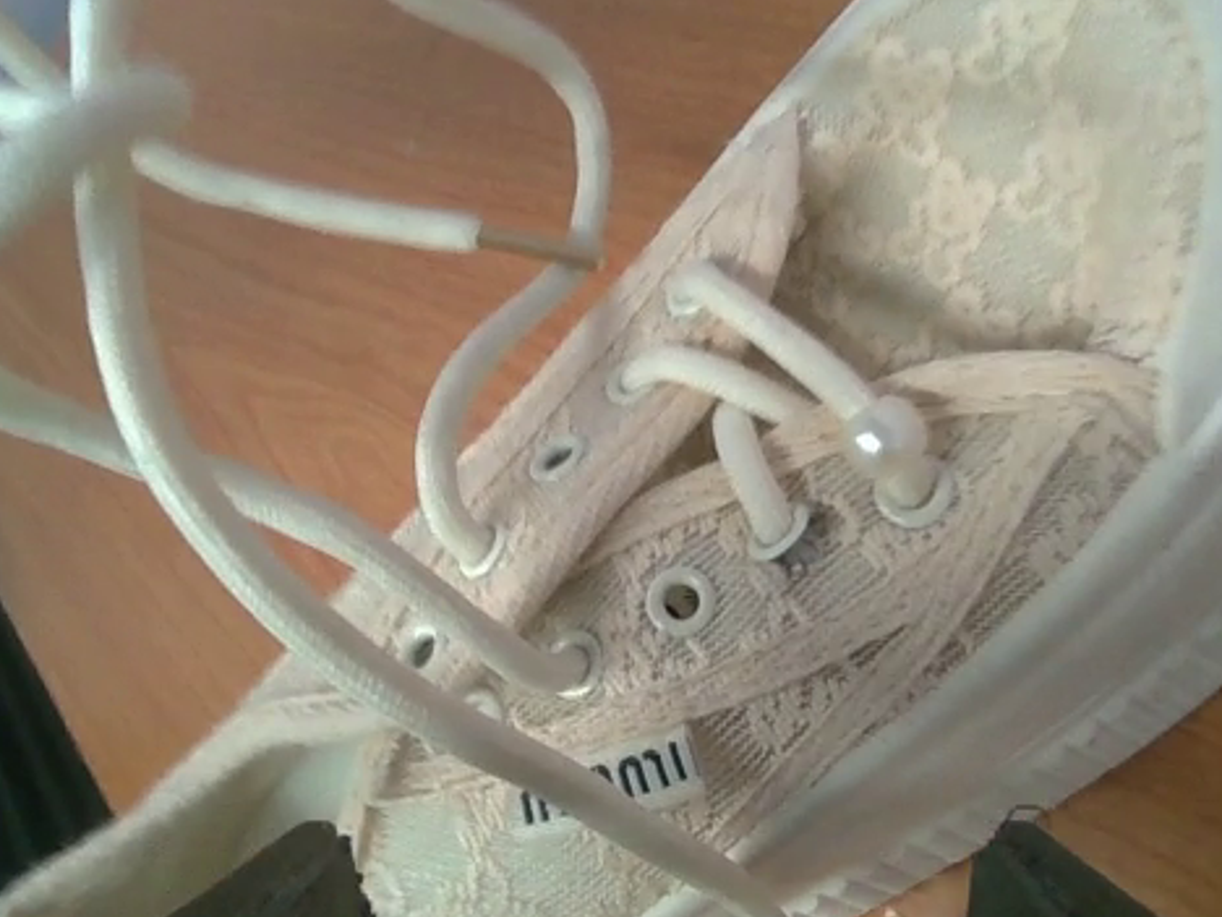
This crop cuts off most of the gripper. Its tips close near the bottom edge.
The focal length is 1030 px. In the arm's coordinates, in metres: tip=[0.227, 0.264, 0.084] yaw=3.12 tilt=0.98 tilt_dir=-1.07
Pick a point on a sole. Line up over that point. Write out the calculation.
Sole: at (1019, 740)
Where the gripper would land: (903, 885)
Error right in the image ≈ 0.021 m
Error up in the image ≈ 0.016 m
Image right, in the arm's axes = (cos(yaw), sin(yaw)) = (cos(3.12), sin(3.12)) = (-1.000, 0.022)
Image up, in the arm's axes = (-sin(yaw), cos(yaw)) = (-0.022, -1.000)
Move = error right × image right + error up × image up = 0.021 × (-1.000, 0.022) + 0.016 × (-0.022, -1.000) = (-0.021, -0.016) m
New position = tip + move = (0.227, 0.264) + (-0.021, -0.016) = (0.206, 0.248) m
Length of the move = √((-0.021)² + (-0.016)²) = 0.026 m
Already lined up (within 0.02 m)? 0.026 ≥ 0.02, so no
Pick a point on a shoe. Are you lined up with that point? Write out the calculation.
Shoe: at (1163, 144)
Where the gripper would land: (903, 885)
Error right in the image ≈ 0.050 m
Error up in the image ≈ 0.074 m
Image right, in the arm's axes = (cos(yaw), sin(yaw)) = (cos(3.12), sin(3.12)) = (-1.000, 0.022)
Image up, in the arm's axes = (-sin(yaw), cos(yaw)) = (-0.022, -1.000)
Move = error right × image right + error up × image up = 0.050 × (-1.000, 0.022) + 0.074 × (-0.022, -1.000) = (-0.052, -0.073) m
New position = tip + move = (0.227, 0.264) + (-0.052, -0.073) = (0.175, 0.191) m
Length of the move = √((-0.052)² + (-0.073)²) = 0.090 m
Lined up (within 0.02 m)? 0.090 ≥ 0.02, so no
